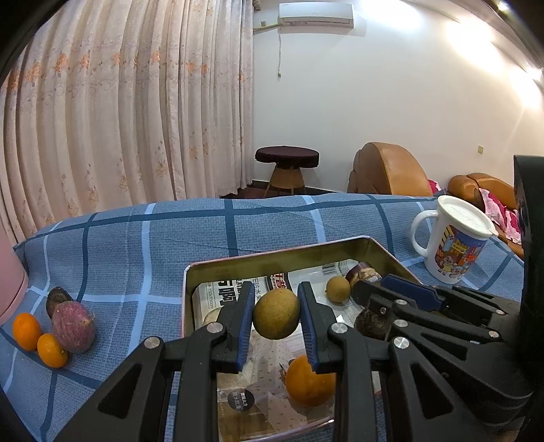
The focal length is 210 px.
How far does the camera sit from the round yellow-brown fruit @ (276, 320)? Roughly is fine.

Its depth is about 10 cm.

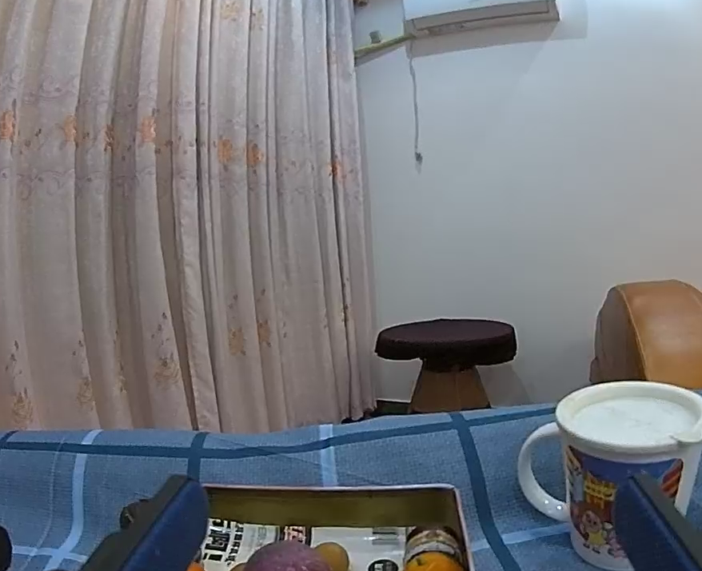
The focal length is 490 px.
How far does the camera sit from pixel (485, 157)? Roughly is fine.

Its depth is about 239 cm.

